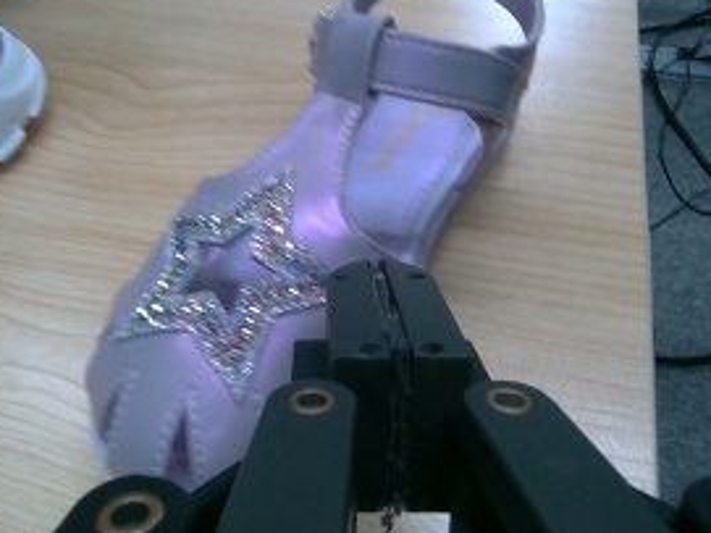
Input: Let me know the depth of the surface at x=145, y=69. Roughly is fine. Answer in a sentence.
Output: The distance between the camera and the surface at x=145, y=69 comes out to 24 centimeters.
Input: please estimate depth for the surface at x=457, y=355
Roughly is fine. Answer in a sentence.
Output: From the viewpoint of this photo, the surface at x=457, y=355 is 8 centimeters away.
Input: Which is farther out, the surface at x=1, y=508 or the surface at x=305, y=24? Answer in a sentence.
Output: Given the surface at x=1, y=508 and the surface at x=305, y=24, the farther one from the lens is the surface at x=305, y=24.
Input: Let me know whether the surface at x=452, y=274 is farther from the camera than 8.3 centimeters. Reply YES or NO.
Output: YES.
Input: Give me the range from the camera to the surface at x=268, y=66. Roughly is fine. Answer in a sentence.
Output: The estimated depth of the surface at x=268, y=66 from the camera is 24 centimeters.
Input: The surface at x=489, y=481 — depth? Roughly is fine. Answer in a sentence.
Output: The surface at x=489, y=481 sits 6 centimeters from the camera.
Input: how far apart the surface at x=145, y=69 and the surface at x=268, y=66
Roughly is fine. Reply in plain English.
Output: Straight-line distance, the surface at x=145, y=69 to the surface at x=268, y=66: 5 centimeters.
